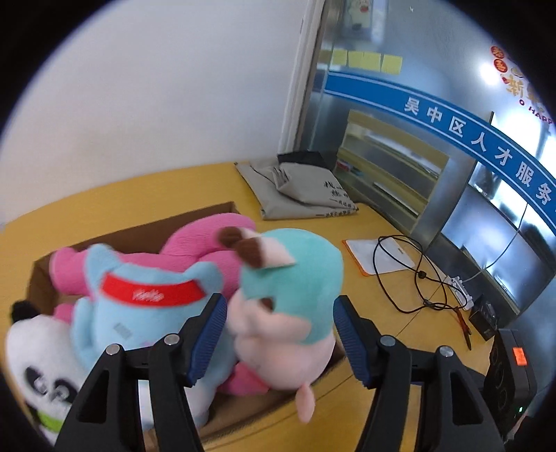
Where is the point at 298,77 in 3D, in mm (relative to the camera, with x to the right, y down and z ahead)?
(76, -644, 659)

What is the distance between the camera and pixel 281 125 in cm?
79.5

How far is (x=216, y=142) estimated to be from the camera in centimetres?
70.5

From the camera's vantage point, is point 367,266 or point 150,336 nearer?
point 150,336

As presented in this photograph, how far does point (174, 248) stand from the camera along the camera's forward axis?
0.833 feet

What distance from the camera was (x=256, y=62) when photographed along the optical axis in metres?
0.55

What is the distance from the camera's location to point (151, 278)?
0.14 meters

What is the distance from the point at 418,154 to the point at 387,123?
14.8cm

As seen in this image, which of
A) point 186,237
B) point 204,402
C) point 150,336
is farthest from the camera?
point 186,237

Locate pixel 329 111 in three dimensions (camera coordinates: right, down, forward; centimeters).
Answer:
(20.5, -52.4, 73.7)

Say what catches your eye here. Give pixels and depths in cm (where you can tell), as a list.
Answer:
- power strip (459, 288): 42.1 cm
- black cable (409, 274)
- big pink plush (194, 243): 26.4 cm
- orange sticker (520, 356)

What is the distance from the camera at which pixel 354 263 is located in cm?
46.2

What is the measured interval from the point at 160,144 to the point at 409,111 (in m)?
0.81

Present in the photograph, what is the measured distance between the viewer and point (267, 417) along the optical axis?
20.7 centimetres

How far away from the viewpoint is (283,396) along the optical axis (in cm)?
23.1

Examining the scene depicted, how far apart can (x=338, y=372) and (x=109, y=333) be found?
0.30 meters

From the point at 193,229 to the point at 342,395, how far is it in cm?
32.0

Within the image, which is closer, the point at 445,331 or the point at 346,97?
the point at 445,331
